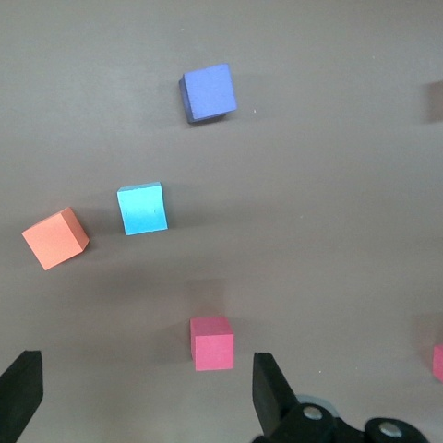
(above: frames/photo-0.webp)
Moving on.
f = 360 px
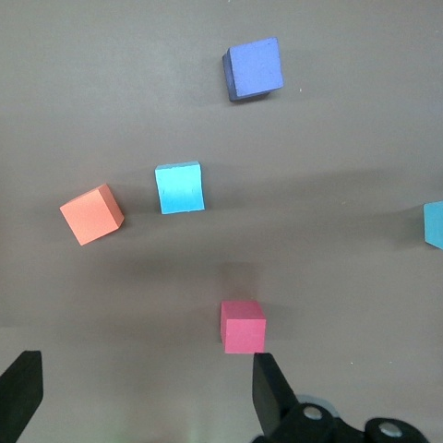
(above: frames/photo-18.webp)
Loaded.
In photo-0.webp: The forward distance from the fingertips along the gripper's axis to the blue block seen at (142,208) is 0.323 m.
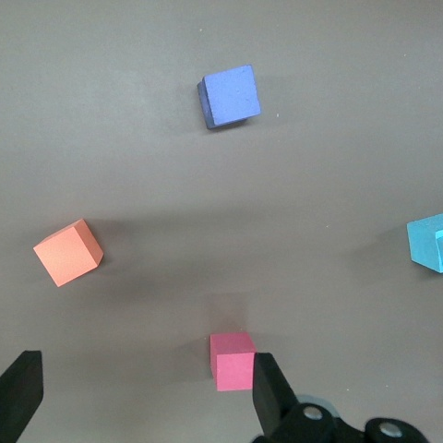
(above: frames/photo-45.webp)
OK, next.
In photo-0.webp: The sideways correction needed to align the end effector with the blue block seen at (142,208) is 0.029 m to the left.
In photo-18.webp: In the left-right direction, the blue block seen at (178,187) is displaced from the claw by 0.019 m to the right.
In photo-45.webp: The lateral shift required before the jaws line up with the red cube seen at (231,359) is 0.095 m to the right.
